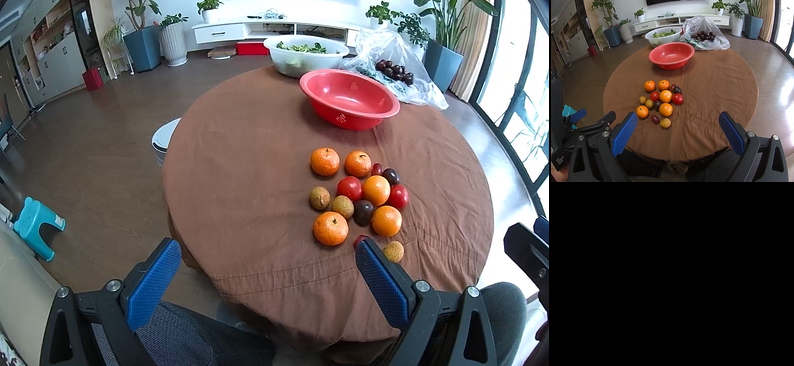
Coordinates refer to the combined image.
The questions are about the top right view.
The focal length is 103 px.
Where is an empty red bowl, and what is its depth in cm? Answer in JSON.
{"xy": [672, 55], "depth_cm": 50.0}
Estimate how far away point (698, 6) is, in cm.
175.2
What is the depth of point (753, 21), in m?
1.346
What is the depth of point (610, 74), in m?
1.352
